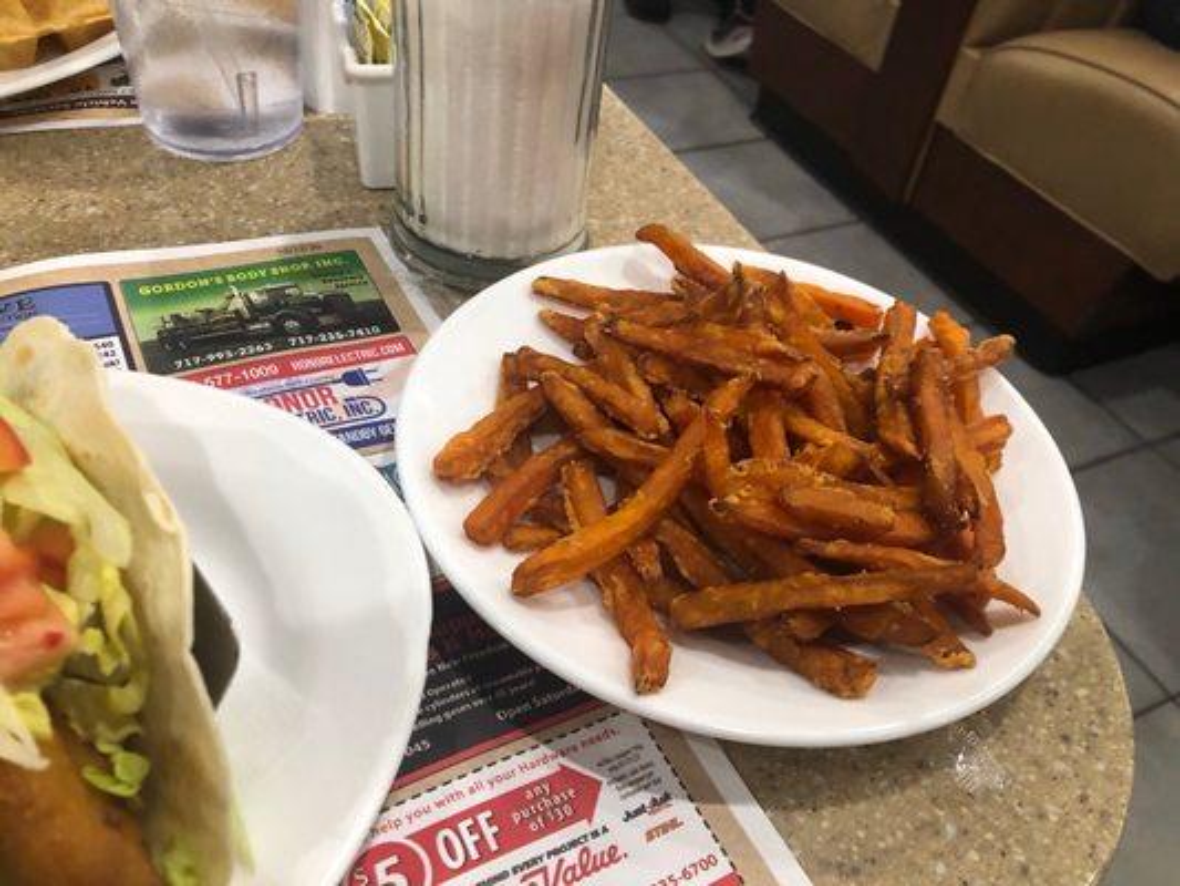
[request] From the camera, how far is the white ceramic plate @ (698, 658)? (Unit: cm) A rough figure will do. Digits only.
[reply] 52
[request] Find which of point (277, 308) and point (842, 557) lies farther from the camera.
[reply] point (277, 308)
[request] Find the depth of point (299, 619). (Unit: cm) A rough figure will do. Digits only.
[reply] 51
